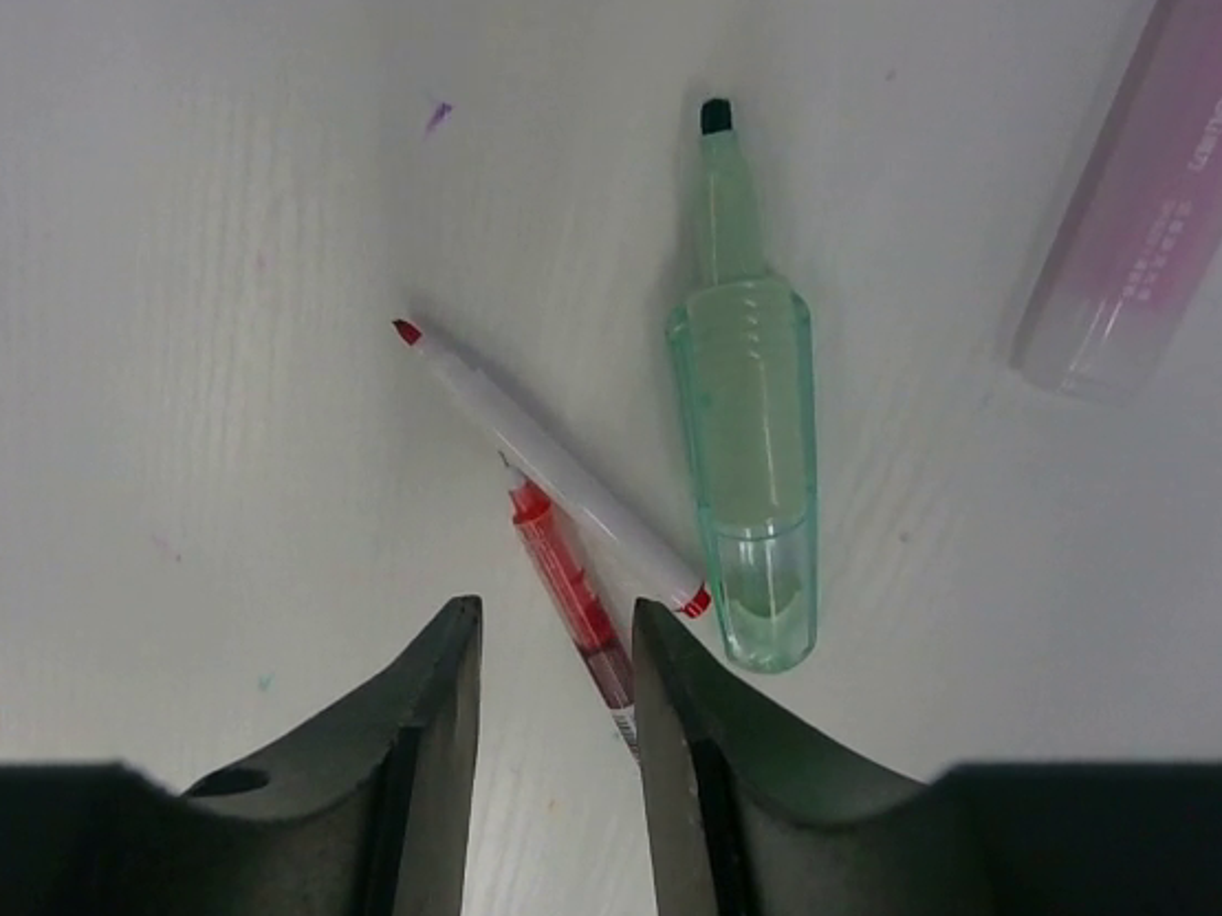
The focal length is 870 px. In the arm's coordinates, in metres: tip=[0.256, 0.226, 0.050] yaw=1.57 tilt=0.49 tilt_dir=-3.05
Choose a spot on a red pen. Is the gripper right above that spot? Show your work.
Red pen: pixel (553, 551)
Spot straight below the gripper: (566, 531)
Gap right in the image ~ -0.003 m
Gap up in the image ~ -0.004 m
Image right, in the arm's axes = (cos(yaw), sin(yaw)) = (cos(1.57), sin(1.57)) = (0.001, 1.000)
Image up, in the arm's axes = (-sin(yaw), cos(yaw)) = (-1.000, 0.001)
Move = gap right * image right + gap up * image up = -0.003 * (0.001, 1.000) + (-0.004) * (-1.000, 0.001) = (0.004, -0.003) m
Goal = tip + move = (0.256, 0.226) + (0.004, -0.003) = (0.260, 0.223) m
Distance to move = sqrt(0.004**2 + (-0.003)**2) = 0.005 m
Lined up (within 0.02 m)? 0.005 < 0.02, so yes
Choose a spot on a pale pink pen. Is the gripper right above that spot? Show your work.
Pale pink pen: pixel (1176, 157)
Spot straight below the gripper: (566, 531)
Gap right in the image ~ 0.106 m
Gap up in the image ~ 0.073 m
Image right, in the arm's axes = (cos(yaw), sin(yaw)) = (cos(1.57), sin(1.57)) = (0.001, 1.000)
Image up, in the arm's axes = (-sin(yaw), cos(yaw)) = (-1.000, 0.001)
Move = gap right * image right + gap up * image up = 0.106 * (0.001, 1.000) + 0.073 * (-1.000, 0.001) = (-0.073, 0.106) m
Goal = tip + move = (0.256, 0.226) + (-0.073, 0.106) = (0.183, 0.332) m
Distance to move = sqrt((-0.073)**2 + 0.106**2) = 0.129 m
Lined up (within 0.02 m)? 0.129 >= 0.02, so no
